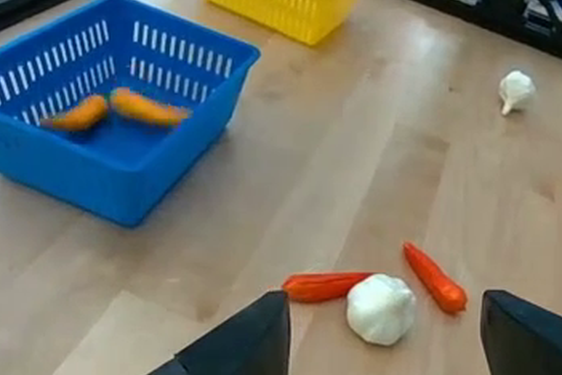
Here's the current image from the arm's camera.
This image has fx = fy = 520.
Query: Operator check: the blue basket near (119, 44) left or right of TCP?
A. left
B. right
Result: A
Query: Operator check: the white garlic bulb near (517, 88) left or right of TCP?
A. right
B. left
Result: A
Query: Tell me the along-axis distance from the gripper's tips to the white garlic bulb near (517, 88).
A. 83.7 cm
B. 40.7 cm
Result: B
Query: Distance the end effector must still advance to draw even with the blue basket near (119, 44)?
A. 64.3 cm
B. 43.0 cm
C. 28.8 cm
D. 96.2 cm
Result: C
